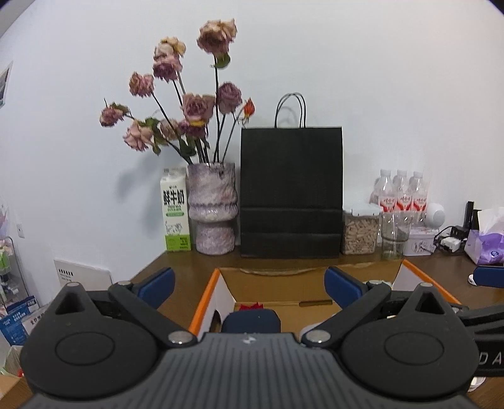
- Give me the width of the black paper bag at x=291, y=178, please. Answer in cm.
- 25.1 centimetres
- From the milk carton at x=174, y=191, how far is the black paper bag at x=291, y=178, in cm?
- 31.4 centimetres
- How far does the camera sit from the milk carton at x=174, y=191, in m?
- 0.619 metres
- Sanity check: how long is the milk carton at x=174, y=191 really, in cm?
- 23.4 centimetres
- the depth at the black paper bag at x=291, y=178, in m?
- 0.562 metres
